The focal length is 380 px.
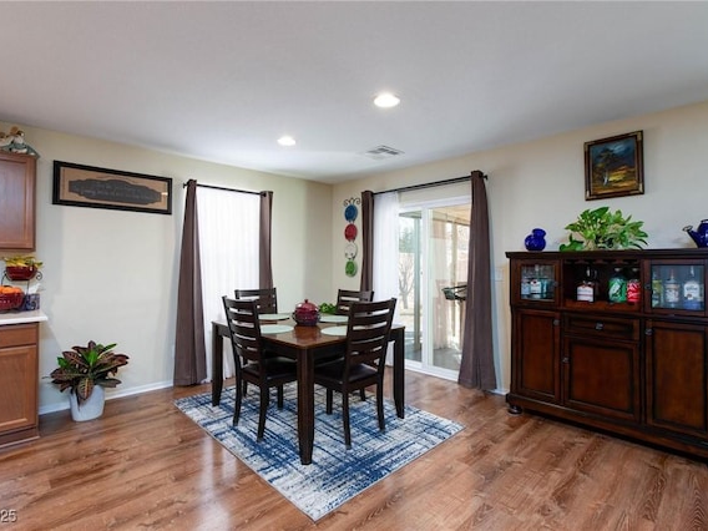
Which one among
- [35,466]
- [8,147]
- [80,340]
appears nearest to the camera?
[35,466]

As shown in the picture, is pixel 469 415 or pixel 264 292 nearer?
pixel 469 415

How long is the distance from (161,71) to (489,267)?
3145mm

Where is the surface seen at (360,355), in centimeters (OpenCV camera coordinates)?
(5, 64, 270)

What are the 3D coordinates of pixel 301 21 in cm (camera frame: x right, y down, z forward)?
(-25, -115, 179)

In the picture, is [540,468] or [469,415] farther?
[469,415]

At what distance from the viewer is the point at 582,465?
2454 millimetres

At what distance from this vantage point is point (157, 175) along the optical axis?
3809 millimetres

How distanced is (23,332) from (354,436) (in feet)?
8.09

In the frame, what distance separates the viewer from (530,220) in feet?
11.8

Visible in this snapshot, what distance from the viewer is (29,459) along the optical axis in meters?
2.42

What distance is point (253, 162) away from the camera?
425 centimetres

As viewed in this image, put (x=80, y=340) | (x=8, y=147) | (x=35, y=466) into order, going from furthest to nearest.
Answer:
(x=80, y=340)
(x=8, y=147)
(x=35, y=466)

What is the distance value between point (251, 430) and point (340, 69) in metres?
2.59

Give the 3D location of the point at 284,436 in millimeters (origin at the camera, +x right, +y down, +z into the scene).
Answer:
(-511, 1260, 2779)

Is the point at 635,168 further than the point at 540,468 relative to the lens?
Yes

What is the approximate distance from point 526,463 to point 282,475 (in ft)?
5.11

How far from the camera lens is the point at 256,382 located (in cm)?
275

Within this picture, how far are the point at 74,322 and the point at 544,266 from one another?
4.10 meters

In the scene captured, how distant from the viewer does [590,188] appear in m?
3.21

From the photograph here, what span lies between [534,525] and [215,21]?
289 centimetres

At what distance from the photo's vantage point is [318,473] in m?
2.32

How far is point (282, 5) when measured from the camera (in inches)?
65.6
